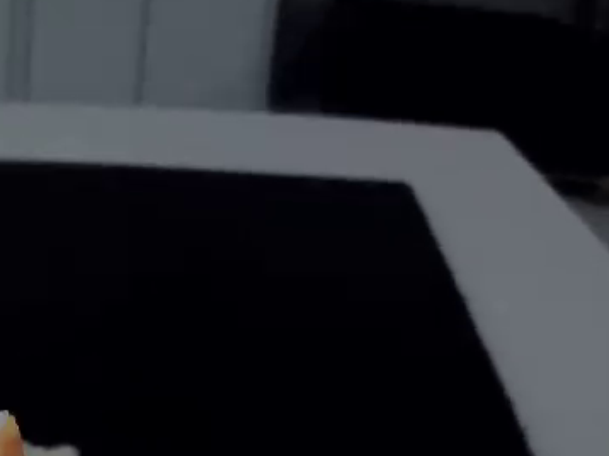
For this image, determine the depth of the flat black mat seen at (247, 361). No need to be exact. Tell me briefly.
Close to 0.6 m.
Can you see whether the spot at pixel (552, 453) or the white table seen at (535, 361) is farther from the camera? Answer in a sentence.
My answer is the white table seen at (535, 361).
How far from the camera would you say the spot at pixel (87, 4) is? No need to be exact. Answer in a sentence.
The spot at pixel (87, 4) sits about 3.3 m away.
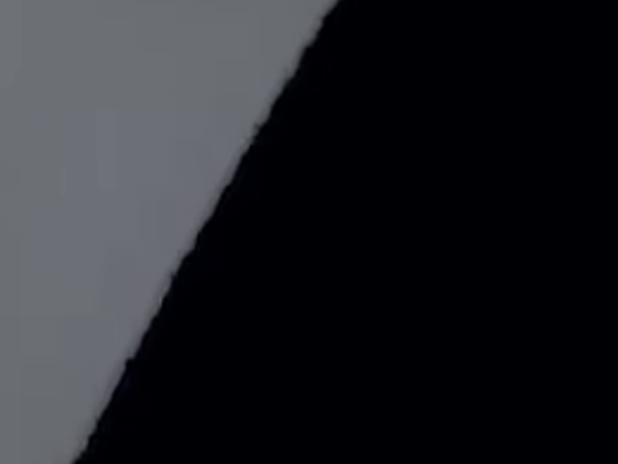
For this image, determine the depth of the spot at pixel (117, 53). No need to be exact. Tell me briefly.
Close to 0.5 m.
Can you see whether the spot at pixel (15, 365) or the spot at pixel (129, 32) is farther from the camera? Answer in a sentence.
My answer is the spot at pixel (129, 32).
How far from the camera would you say the spot at pixel (212, 215) is? No need to be exact. Answer in a sentence.
The spot at pixel (212, 215) sits about 0.4 m away.
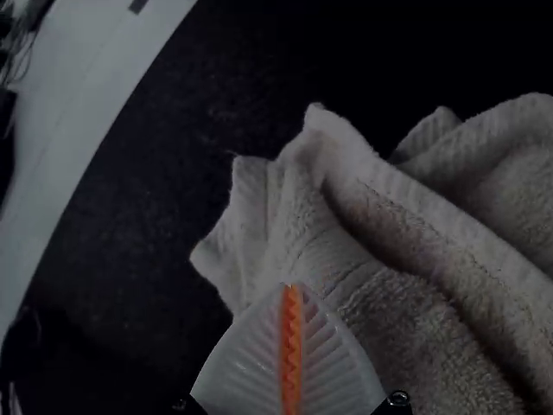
For this image, determine the depth of the spot at pixel (89, 291). No need to be exact. Tell me briefly.
Close to 0.3 m.
Can you see whether the towel seen at (406, 320) or the spot at pixel (193, 97) is farther from the camera? Answer in a sentence.
My answer is the spot at pixel (193, 97).
How far from the camera would you say the spot at pixel (132, 168) is? No need to be exact. Answer in a sentence.
The spot at pixel (132, 168) sits about 0.3 m away.
